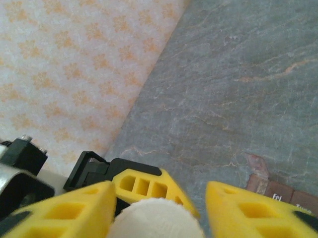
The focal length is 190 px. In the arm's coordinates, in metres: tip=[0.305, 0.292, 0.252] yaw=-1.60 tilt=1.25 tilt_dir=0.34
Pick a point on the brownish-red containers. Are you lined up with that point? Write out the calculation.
Brownish-red containers: pixel (283, 191)
Where the gripper would land, going straight down: (312, 229)
Gap right in the image ≈ -0.008 m
Gap up in the image ≈ 0.040 m
Image right, in the arm's axes = (cos(yaw), sin(yaw)) = (cos(-1.60), sin(-1.60)) = (-0.029, -1.000)
Image up, in the arm's axes = (-sin(yaw), cos(yaw)) = (1.000, -0.029)
Move = gap right × image right + gap up × image up = -0.008 × (-0.029, -1.000) + 0.040 × (1.000, -0.029) = (0.040, 0.007) m
Goal = tip + move = (0.305, 0.292) + (0.040, 0.007) = (0.345, 0.299) m
Length of the move = √(0.040² + 0.007²) = 0.041 m
Lined up (within 0.02 m)? 0.041 ≥ 0.02, so no
